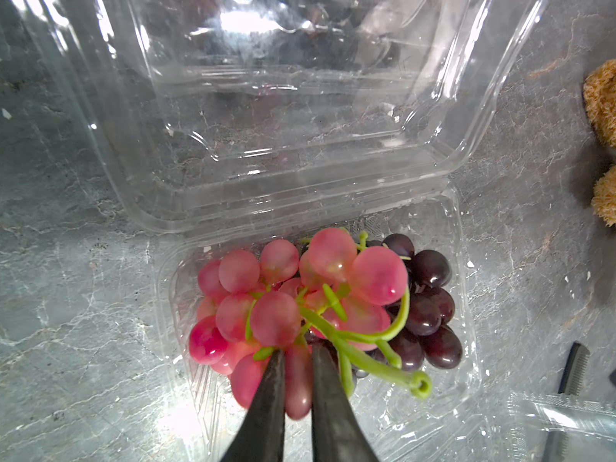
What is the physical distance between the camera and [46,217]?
0.419ft

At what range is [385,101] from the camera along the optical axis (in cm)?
20.3

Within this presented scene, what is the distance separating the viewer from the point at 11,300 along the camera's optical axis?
0.409 feet

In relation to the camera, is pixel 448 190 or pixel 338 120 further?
pixel 448 190

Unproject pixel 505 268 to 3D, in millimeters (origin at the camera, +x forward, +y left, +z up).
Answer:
(268, -197, -34)

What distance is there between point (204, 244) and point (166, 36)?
0.12 meters

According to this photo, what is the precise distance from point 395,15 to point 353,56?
0.05 metres

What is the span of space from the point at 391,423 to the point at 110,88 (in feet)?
0.97

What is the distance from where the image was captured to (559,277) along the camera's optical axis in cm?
30.3

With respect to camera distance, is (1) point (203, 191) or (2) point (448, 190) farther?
(2) point (448, 190)

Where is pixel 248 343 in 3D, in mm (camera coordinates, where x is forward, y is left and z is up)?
(107, 25, -43)

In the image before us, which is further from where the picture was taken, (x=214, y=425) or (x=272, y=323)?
(x=214, y=425)

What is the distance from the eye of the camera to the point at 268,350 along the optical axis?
9.5 cm

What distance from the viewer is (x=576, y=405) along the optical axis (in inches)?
12.86

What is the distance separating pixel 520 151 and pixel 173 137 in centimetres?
31.9

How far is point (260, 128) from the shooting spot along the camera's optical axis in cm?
16.6

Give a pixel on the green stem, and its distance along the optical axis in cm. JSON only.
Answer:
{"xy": [421, 386], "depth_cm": 10.0}

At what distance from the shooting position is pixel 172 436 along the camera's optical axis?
15.8 cm
